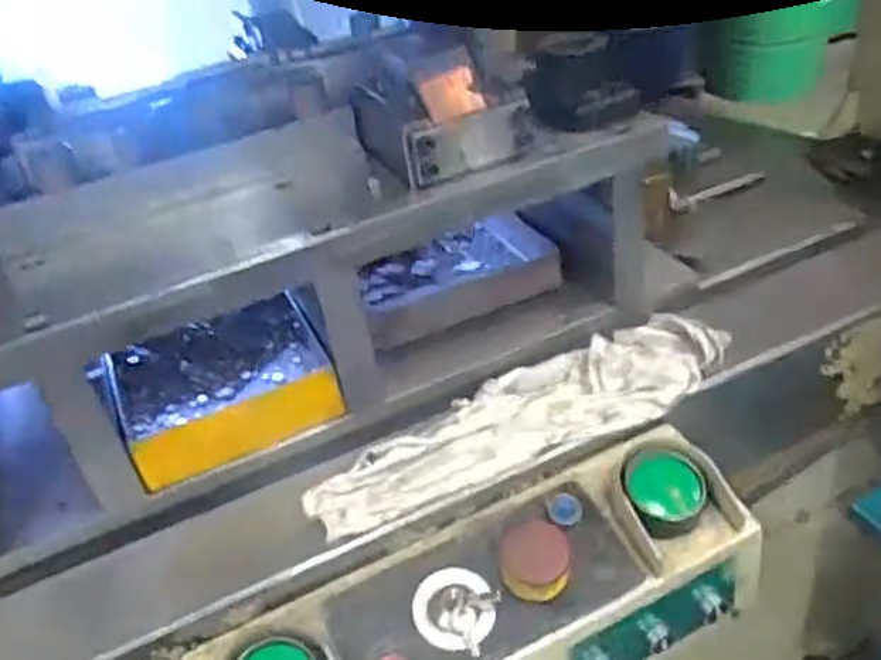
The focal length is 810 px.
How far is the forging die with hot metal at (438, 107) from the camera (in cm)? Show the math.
Edges: (349, 103), (525, 103)
Real span: about 17.2 cm
Apparent span = 525 - 349 = 176 px
Depth = focal length * real span / apparent span = 810 * 17.2 / 176 = 79.2 cm
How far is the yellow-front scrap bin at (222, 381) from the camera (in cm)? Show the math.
Edges: (120, 429), (326, 352)
Real span: about 23.6 cm
Apparent span = sqrt((326 - 120)^2 + (429 - 352)^2) = 220 px
Depth = focal length * real span / apparent span = 810 * 23.6 / 220 = 86.9 cm
